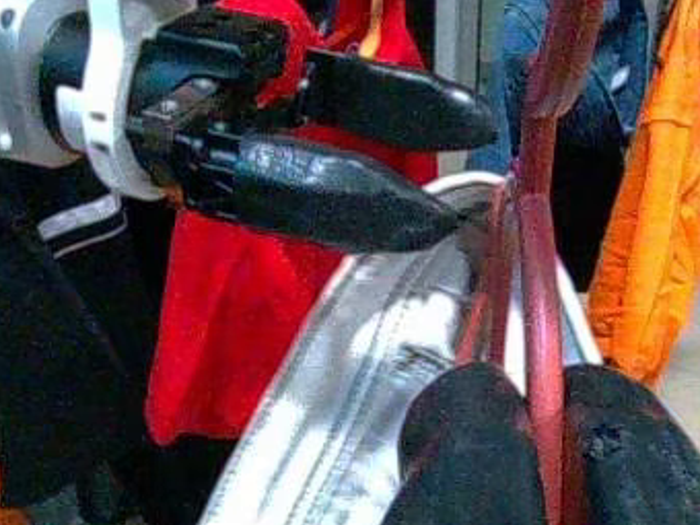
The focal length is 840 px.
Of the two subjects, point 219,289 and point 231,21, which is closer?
point 231,21

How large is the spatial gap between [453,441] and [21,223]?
0.529 m

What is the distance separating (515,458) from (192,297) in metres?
0.563

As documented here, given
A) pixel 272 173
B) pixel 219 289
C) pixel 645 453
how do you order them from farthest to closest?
pixel 219 289
pixel 272 173
pixel 645 453

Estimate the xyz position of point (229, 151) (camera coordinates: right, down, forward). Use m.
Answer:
(-0.031, -0.030, 0.231)

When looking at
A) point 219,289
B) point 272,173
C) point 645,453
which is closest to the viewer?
point 645,453

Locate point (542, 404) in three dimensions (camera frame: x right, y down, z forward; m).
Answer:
(0.020, 0.015, 0.084)

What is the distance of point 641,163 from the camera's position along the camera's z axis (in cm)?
73.9

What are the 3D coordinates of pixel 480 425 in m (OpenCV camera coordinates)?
(0.012, 0.015, 0.076)

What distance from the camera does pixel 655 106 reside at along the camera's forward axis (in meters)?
0.733

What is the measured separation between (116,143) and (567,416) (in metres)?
0.198

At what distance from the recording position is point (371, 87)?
28.6 cm

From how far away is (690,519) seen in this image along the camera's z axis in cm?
6.3

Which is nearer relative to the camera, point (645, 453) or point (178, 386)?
point (645, 453)

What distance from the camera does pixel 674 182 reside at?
725 millimetres

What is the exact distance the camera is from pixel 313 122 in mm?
302

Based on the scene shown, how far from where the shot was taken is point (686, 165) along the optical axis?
29.27 inches

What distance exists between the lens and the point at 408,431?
8.6cm

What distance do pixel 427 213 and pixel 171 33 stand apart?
0.098 metres

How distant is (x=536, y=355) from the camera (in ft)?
0.296

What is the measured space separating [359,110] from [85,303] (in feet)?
1.263

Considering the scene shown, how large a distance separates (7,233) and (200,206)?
0.363m

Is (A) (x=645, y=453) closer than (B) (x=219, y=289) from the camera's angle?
Yes
